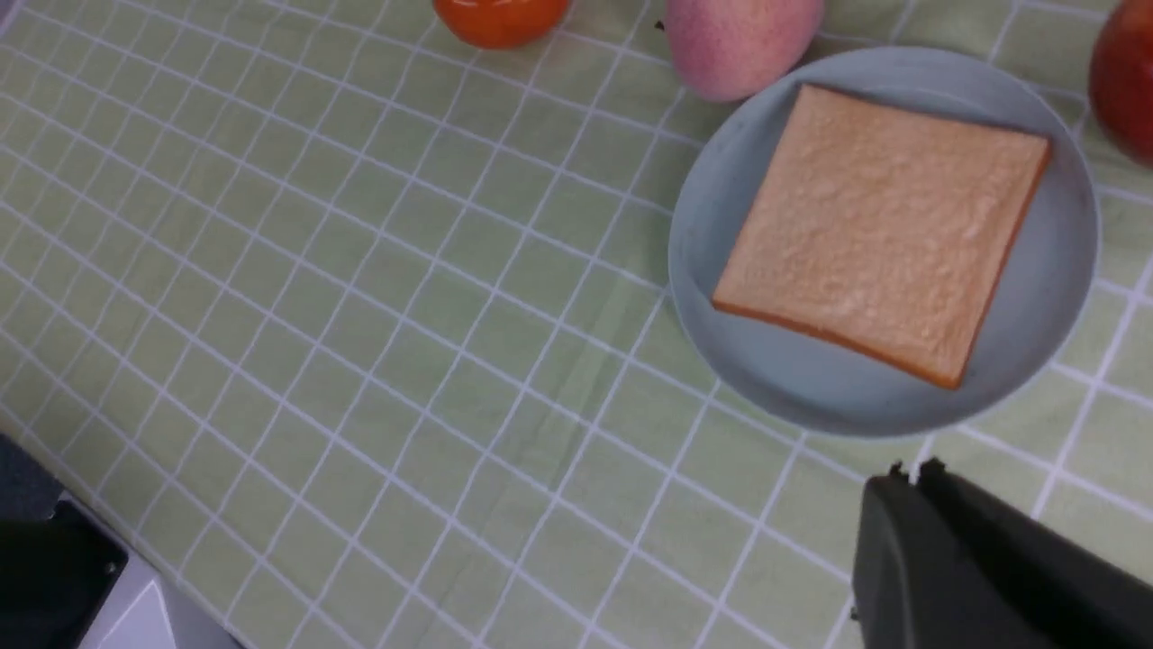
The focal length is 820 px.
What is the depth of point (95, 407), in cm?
57.6
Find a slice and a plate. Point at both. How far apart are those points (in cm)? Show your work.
Slice: at (890, 204), depth ≈ 36.0 cm
Plate: at (818, 386), depth ≈ 38.3 cm
Gap in the image plane ≈ 8.5 cm
Depth gap = 38.3 - 36.0 = 2.3 cm
Distance = √(gap in the image plane² + depth gap²) = √(8.5² + 2.3²) = 8.8 cm
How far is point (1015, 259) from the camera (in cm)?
36.5
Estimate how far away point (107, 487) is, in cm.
54.7
